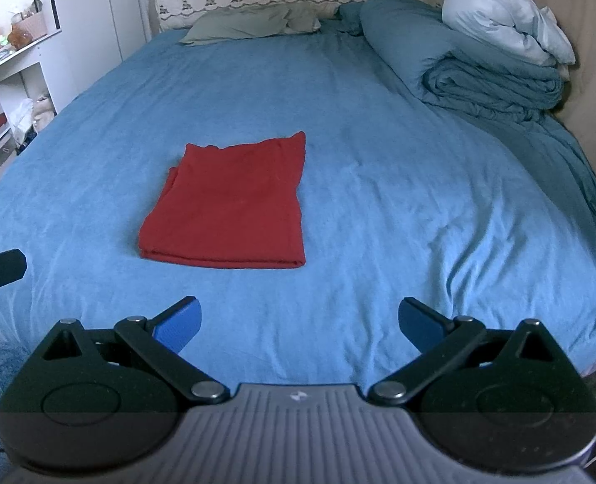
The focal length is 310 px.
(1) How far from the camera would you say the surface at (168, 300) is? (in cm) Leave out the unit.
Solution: 41.5
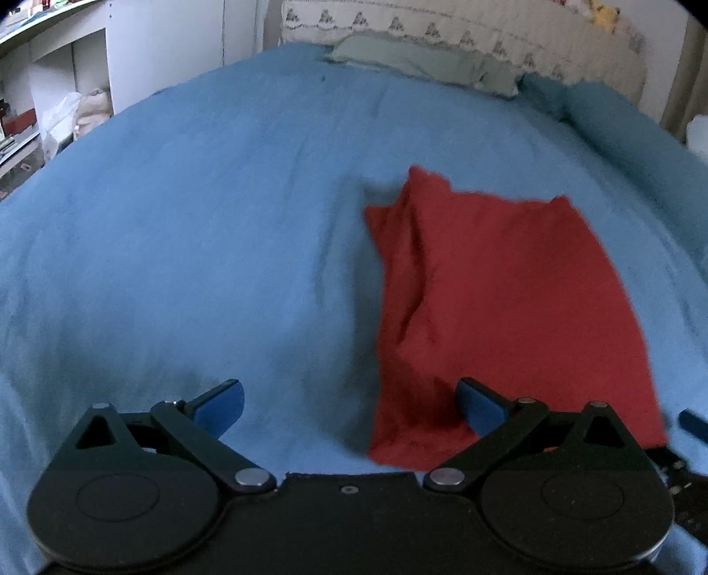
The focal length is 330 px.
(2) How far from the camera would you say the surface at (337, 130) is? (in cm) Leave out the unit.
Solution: 39.6
